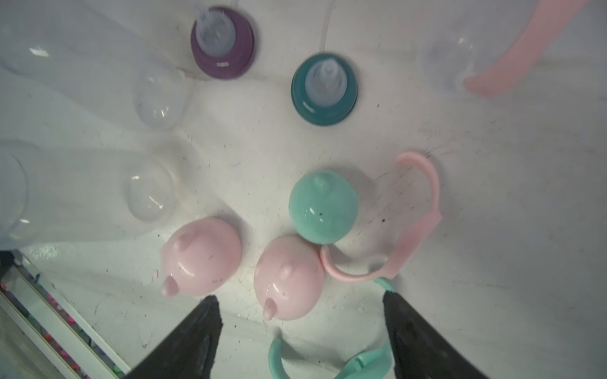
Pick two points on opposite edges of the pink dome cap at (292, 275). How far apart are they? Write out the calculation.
Real span ≈ 6.4 cm
Edge pixels: (253, 286), (323, 268)
Span in pixels = √((323 - 253)² + (286 - 268)²) = 72 px
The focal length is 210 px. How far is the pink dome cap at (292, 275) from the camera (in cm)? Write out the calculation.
Distance from the camera = focal length · real span / span in pixels = 210 · 6.4 / 72 = 18.7 cm
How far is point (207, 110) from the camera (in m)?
0.237
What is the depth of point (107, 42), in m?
0.247
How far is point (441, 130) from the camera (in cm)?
22.3
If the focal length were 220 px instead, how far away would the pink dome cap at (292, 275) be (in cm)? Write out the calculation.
Distance from the camera = focal length · real span / span in pixels = 220 · 6.4 / 72 = 19.6 cm
